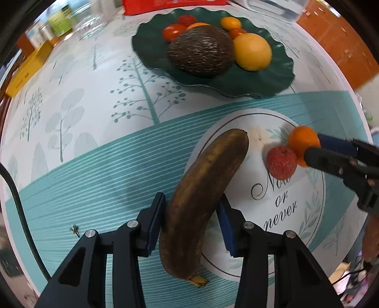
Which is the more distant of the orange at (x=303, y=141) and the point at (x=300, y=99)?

I'd go with the point at (x=300, y=99).

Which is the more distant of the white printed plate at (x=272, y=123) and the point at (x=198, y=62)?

I'd go with the white printed plate at (x=272, y=123).

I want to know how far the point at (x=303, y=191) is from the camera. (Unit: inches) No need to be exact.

Looks like 5 inches.

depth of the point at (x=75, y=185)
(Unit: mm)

That's 124 millimetres.

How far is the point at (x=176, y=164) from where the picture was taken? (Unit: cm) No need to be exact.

Somewhere near 13 centimetres.

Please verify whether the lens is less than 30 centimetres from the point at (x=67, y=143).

Yep

